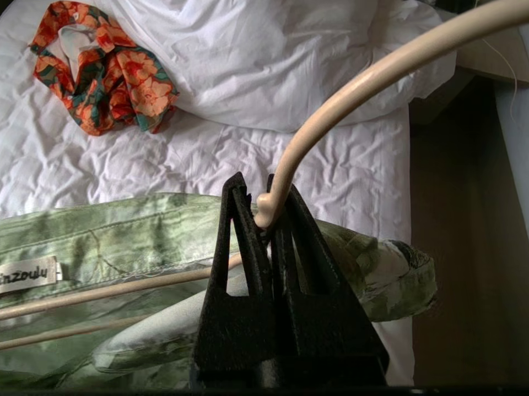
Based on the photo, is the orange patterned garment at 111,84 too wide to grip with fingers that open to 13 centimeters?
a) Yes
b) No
a
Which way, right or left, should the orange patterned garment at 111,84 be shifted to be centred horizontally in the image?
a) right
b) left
a
